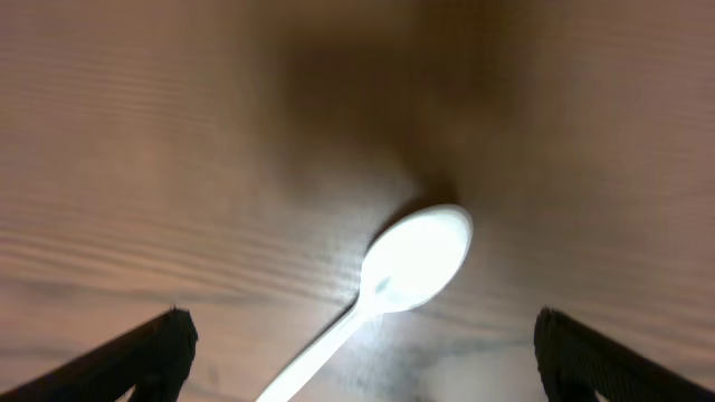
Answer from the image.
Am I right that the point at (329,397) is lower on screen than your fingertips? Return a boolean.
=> True.
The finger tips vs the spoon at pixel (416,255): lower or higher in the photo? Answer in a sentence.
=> The finger tips are lower in the photo.
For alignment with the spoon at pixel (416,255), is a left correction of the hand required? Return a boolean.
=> False
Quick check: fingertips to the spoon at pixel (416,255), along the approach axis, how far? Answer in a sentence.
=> The gripper's remaining advance to be level with the spoon at pixel (416,255) is 7.4 cm.
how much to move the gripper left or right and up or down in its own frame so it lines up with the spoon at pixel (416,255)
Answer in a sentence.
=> Move the gripper 2.7 cm to the right and 2.7 cm down.
